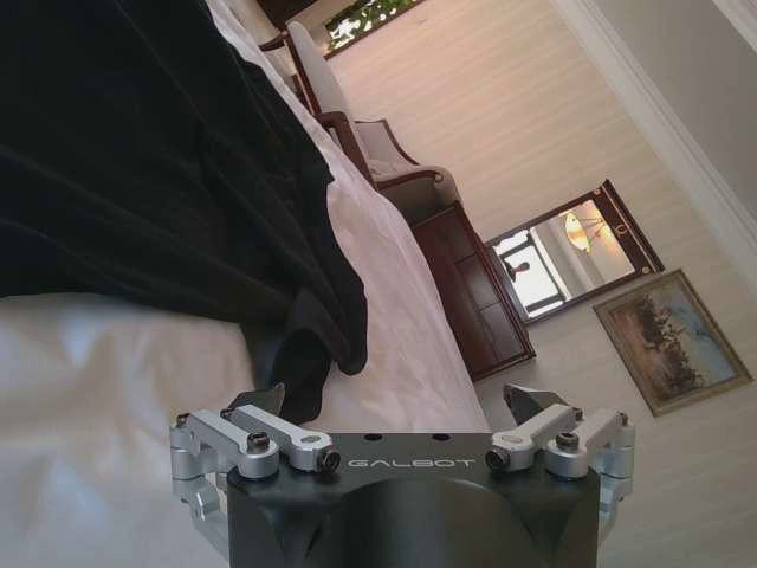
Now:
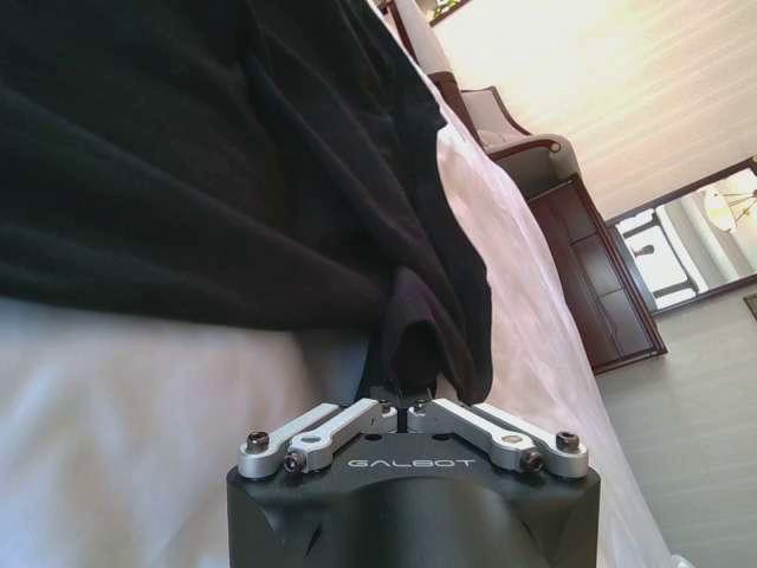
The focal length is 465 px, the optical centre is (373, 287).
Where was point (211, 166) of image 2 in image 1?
[188, 229]
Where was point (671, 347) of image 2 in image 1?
[539, 351]
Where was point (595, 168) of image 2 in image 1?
[475, 195]
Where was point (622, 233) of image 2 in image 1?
[501, 253]
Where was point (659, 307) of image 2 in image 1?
[530, 316]
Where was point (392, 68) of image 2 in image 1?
[292, 138]
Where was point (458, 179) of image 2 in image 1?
[346, 216]
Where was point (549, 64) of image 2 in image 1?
[433, 102]
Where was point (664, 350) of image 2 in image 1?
[533, 354]
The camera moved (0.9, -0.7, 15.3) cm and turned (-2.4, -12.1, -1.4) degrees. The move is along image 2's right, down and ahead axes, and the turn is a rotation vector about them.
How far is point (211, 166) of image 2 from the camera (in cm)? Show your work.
In image 1: (188, 229)
Lens distortion: small
With the camera's turn undone = (188, 229) rotated by (2.4, 12.1, 1.4) degrees = (295, 210)
Parallax in x = 295 - 211 = 84 px
Pixels from centre = 295 - 373 = -78 px
Depth = (focal length * move right - pixels from centre * move ahead) / parallax = (465 * 0.9 - (-78) * 15.3) / 84 = (418.5 - (-1193.4)) / 84 = 1611.9 / 84 = 19.2 cm
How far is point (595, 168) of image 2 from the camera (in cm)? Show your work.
In image 1: (475, 195)
Lens distortion: small
With the camera's turn undone = (475, 195) rotated by (2.4, 12.1, 1.4) degrees = (589, 171)
Parallax in x = 589 - 595 = -6 px, too small to triangulate
Estimated depth ~ 318.0 cm
